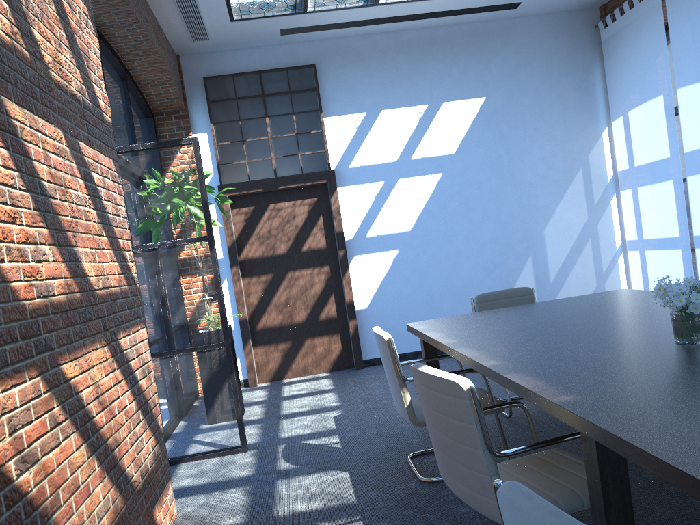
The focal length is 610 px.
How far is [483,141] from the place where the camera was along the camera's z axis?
24.7ft

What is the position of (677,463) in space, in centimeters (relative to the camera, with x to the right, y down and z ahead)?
(77, 42, 143)

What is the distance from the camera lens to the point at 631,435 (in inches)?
65.0

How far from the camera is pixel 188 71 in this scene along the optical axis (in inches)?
281

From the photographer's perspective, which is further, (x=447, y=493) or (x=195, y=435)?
(x=195, y=435)

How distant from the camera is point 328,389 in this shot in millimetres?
6507

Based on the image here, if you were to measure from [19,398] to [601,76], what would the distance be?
7702 millimetres

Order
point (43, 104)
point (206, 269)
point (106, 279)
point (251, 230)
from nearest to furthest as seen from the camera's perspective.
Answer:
point (43, 104) → point (106, 279) → point (206, 269) → point (251, 230)

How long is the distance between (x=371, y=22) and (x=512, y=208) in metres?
2.99

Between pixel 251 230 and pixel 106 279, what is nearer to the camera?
pixel 106 279

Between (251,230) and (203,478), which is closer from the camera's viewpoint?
(203,478)

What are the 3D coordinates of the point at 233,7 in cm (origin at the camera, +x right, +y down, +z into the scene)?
(-117, -279, 606)

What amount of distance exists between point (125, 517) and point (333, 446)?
203 cm

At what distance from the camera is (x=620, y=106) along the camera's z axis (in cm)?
732

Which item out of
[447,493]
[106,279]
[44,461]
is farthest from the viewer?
[447,493]

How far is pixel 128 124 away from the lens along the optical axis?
607 cm

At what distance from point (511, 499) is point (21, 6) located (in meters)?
2.59

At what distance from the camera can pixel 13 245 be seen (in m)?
2.04

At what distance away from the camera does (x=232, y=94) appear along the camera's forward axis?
7148mm

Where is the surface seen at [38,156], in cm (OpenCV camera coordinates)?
(-122, -51, 238)

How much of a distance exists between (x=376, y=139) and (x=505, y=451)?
5764 mm

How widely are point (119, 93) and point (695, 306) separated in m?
5.38

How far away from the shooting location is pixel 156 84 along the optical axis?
6.46 meters
